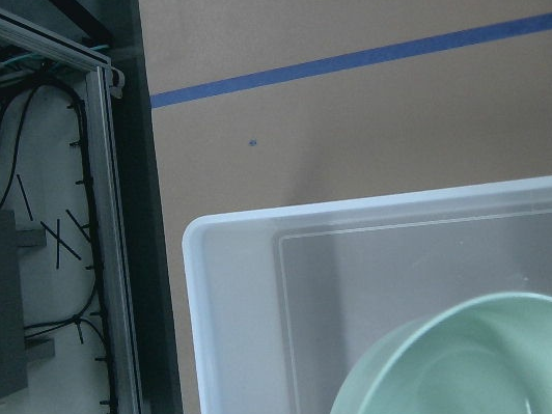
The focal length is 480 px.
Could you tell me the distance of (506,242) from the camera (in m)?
0.285

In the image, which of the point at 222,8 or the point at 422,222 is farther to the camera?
the point at 222,8

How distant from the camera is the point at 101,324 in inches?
49.53

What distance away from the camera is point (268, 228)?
332 mm

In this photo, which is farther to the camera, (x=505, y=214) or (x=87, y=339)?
(x=87, y=339)

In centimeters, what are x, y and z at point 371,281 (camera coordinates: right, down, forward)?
(6.3, 4.9, 31.2)

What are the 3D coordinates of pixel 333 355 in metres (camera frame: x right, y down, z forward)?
(0.039, 0.099, 0.320)

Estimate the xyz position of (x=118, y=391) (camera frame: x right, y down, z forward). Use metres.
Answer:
(-0.397, 0.468, 1.233)

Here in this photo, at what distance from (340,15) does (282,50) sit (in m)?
0.045

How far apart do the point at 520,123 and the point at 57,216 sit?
1252 millimetres

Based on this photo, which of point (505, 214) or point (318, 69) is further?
point (318, 69)

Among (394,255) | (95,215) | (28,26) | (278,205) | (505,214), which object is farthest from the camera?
(95,215)

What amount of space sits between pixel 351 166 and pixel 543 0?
5.89 inches

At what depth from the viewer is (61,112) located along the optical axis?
1292 millimetres

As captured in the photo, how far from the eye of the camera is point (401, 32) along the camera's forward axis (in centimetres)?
30.8

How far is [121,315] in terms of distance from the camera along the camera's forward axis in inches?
48.31

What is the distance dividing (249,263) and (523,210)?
0.588ft

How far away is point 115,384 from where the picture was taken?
1.235 metres

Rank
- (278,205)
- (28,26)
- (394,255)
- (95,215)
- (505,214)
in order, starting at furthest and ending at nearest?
(95,215), (28,26), (278,205), (394,255), (505,214)

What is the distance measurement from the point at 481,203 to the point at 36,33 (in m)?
1.086

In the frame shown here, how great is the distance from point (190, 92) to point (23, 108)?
46.04 inches

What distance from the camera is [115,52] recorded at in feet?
4.466

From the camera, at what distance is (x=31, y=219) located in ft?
4.376
